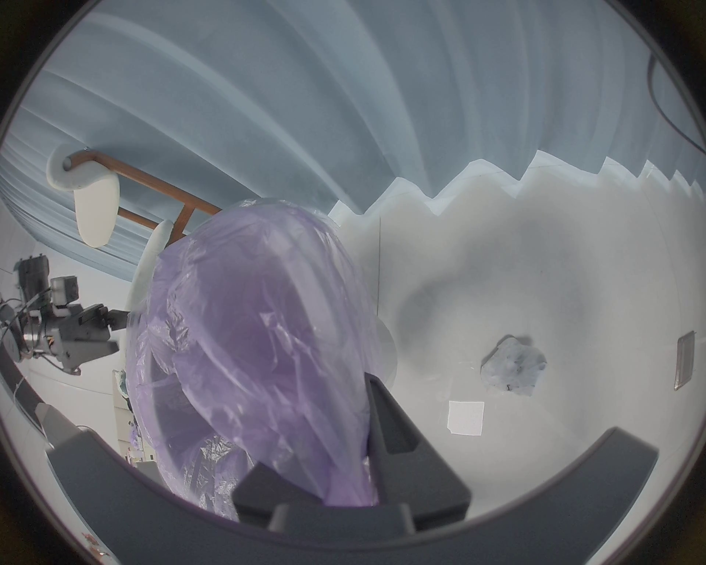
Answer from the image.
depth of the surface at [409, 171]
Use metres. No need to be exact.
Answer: 0.41m
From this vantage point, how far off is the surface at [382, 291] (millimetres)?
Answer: 460mm
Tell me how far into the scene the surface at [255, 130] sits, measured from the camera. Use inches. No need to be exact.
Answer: 13in
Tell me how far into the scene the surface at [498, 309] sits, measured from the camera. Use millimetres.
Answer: 305mm
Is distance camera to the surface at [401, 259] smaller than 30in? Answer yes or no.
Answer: Yes
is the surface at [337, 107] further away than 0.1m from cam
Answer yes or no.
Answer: Yes
